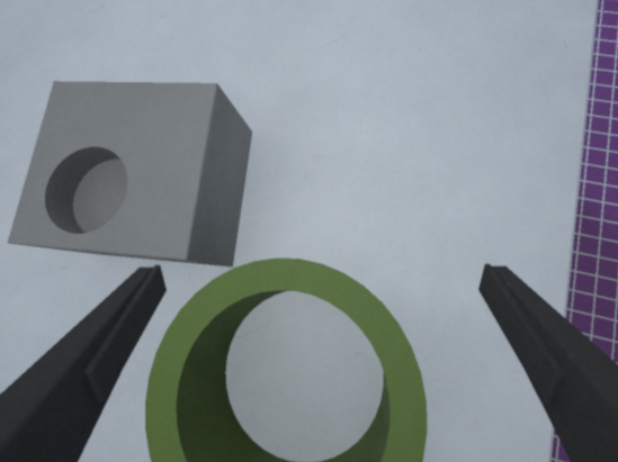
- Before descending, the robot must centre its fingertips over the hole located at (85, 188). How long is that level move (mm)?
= 109
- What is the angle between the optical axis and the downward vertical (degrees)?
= 12
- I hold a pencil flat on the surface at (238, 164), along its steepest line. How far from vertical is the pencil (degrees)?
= 0
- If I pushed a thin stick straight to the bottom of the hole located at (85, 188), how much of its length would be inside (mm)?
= 16
